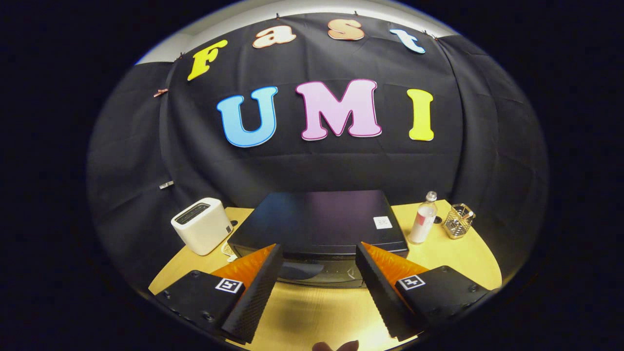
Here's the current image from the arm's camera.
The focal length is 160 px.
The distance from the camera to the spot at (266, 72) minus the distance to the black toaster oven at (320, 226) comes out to 275 millimetres.
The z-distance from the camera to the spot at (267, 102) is 644 millimetres.
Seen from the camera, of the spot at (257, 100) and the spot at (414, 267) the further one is the spot at (257, 100).
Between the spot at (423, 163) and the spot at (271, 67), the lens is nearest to the spot at (271, 67).
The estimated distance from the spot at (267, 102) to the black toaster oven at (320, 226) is 677 millimetres.
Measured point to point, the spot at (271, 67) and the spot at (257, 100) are 217 millimetres apart.
